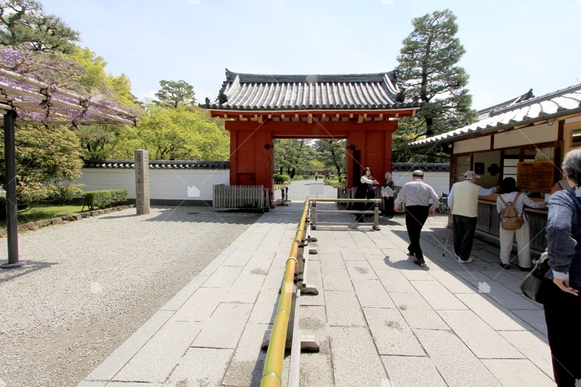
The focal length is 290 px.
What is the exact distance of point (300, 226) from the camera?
3365mm

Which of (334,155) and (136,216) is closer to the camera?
(136,216)

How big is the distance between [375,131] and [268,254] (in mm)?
7701

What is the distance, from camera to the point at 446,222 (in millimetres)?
9875

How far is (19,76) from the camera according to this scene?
3.86m

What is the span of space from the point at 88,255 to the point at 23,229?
3911 mm

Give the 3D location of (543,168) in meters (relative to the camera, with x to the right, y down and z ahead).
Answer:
(4.66, -0.47, 5.36)

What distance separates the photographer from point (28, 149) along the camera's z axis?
8711 millimetres

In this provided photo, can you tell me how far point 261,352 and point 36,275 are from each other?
4389mm

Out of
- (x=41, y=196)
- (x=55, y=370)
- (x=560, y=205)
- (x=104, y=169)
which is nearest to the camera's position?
(x=560, y=205)

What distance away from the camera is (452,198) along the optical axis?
17.7 feet

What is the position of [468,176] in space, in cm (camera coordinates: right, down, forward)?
(314, -31, 516)

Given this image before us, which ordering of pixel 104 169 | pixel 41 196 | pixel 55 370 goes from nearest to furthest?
1. pixel 55 370
2. pixel 41 196
3. pixel 104 169

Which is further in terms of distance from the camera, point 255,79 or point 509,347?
point 255,79

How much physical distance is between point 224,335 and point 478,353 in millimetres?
2308

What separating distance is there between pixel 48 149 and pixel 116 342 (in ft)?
29.9

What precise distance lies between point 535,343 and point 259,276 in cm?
330

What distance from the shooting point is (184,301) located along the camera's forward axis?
3631mm

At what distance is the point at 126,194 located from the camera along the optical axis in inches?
517

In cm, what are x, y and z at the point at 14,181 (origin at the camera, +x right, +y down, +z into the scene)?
(-457, -20, 482)

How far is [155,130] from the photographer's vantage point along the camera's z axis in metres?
15.5

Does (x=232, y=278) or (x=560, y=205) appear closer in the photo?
(x=560, y=205)

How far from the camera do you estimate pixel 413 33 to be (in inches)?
786
